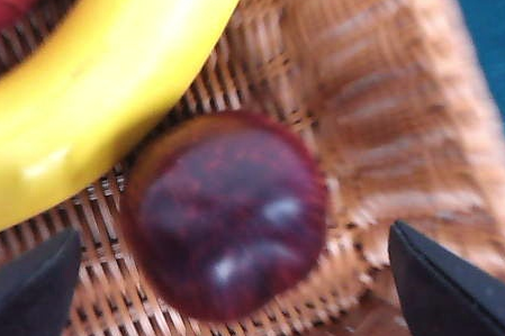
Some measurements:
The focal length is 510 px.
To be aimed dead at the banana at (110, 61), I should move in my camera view up.
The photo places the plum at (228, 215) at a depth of 12.6 cm.
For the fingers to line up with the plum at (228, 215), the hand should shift 0.3 cm left.
